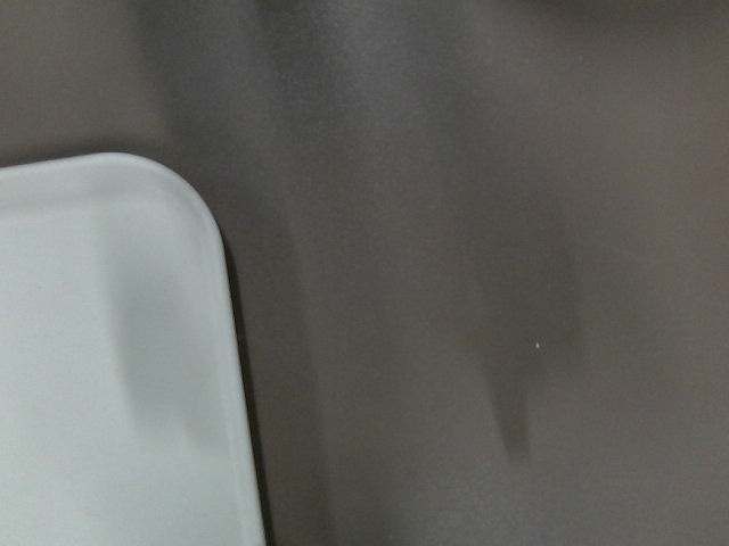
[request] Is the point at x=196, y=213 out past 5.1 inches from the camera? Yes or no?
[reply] Yes.
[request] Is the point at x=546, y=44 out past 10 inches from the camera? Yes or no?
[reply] No.
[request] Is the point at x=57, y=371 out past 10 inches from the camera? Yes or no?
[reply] No.
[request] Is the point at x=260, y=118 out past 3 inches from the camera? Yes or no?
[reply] Yes.
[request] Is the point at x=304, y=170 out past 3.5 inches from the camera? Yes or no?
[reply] Yes.
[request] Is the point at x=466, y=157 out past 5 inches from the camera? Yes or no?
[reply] Yes.
